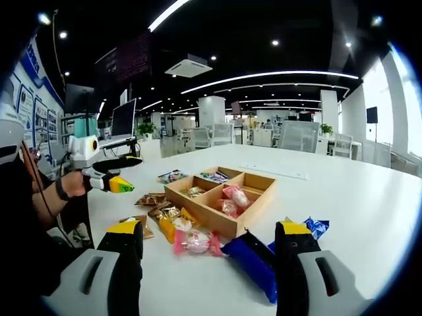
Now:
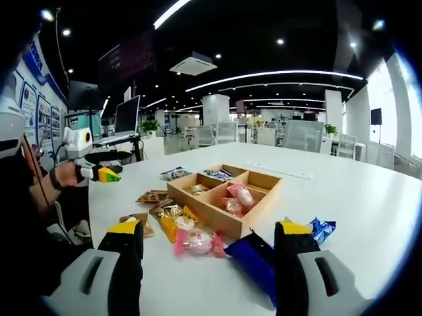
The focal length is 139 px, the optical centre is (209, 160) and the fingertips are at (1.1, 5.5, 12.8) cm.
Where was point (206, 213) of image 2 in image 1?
[203, 214]
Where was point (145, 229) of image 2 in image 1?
[144, 230]
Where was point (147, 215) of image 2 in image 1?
[146, 217]
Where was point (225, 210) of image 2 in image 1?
[221, 211]
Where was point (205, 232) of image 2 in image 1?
[202, 233]
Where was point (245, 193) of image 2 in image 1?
[240, 195]
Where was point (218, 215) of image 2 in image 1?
[214, 216]
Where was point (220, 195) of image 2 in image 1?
[216, 197]
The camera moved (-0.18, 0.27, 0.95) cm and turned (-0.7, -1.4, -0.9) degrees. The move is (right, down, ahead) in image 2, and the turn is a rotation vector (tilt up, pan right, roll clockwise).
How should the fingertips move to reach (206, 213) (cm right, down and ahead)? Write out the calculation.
In image 1: (203, 214)
Lens distortion: small
With the camera's turn undone = (203, 214) rotated by (0.7, 1.4, 0.9) degrees = (206, 212)
Shift in y = 212 − 213 = -1 px, too small to triangulate
Estimated depth ≈ 22.3 cm
Right of the camera ≈ -0.4 cm
Down from the camera ≈ 9.0 cm
From the fingertips = (right, down, depth) − fingertips = (-0.4, 9.0, 22.3) − (1.1, 5.5, 12.8) = (-1.5, 3.5, 9.5) cm
Between the fingers? no
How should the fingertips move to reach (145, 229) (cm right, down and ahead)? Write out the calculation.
In image 1: (144, 230)
Lens distortion: too large to triangulate
Estimated depth ≈ 20.1 cm
Right of the camera ≈ -11.1 cm
Down from the camera ≈ 12.0 cm
From the fingertips = (right, down, depth) − fingertips = (-11.1, 12.0, 20.1) − (1.1, 5.5, 12.8) = (-12.2, 6.5, 7.3) cm
Between the fingers? no
